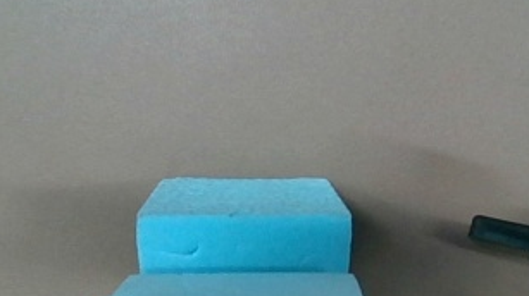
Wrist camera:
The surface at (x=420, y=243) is 0.0 inches above the table.
